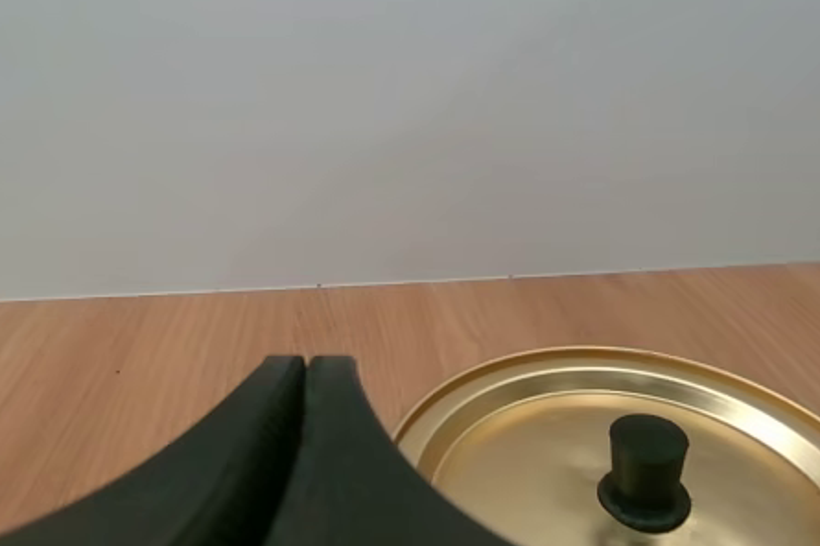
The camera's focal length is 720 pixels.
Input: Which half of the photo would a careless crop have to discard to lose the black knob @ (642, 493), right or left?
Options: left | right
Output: right
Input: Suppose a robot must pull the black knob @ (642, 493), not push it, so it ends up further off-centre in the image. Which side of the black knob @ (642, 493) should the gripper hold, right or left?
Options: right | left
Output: right
